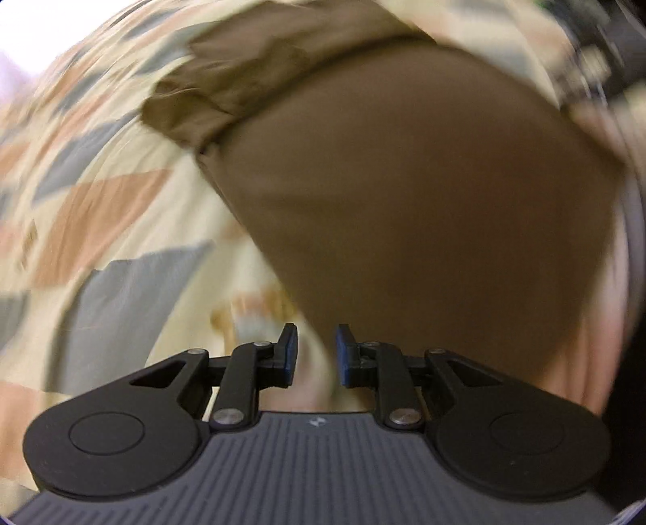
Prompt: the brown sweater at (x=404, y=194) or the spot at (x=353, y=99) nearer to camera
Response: brown sweater at (x=404, y=194)

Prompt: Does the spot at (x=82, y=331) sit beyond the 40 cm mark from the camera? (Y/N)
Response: N

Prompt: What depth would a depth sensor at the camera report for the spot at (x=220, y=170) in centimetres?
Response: 22.4

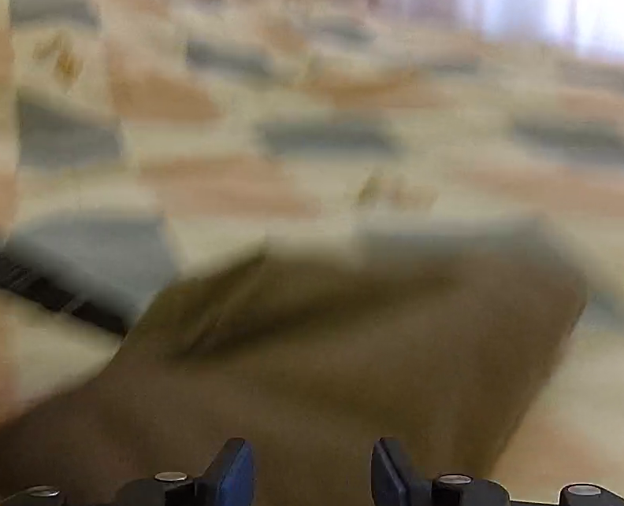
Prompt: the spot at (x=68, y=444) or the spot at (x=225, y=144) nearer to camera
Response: spot at (x=68, y=444)

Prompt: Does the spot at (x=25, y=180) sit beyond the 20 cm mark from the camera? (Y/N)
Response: Y

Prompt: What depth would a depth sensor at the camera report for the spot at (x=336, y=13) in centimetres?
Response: 100.7

